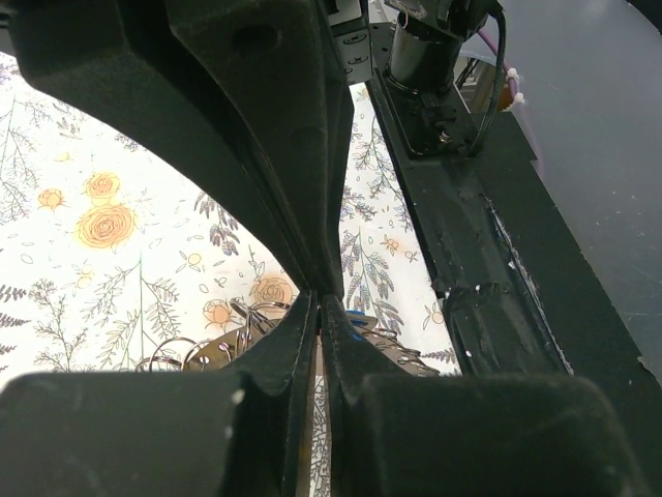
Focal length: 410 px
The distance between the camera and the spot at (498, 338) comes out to 28 centimetres.
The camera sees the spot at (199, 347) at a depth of 26 centimetres.
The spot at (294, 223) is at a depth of 12 centimetres.
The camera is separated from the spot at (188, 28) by 6 centimetres.
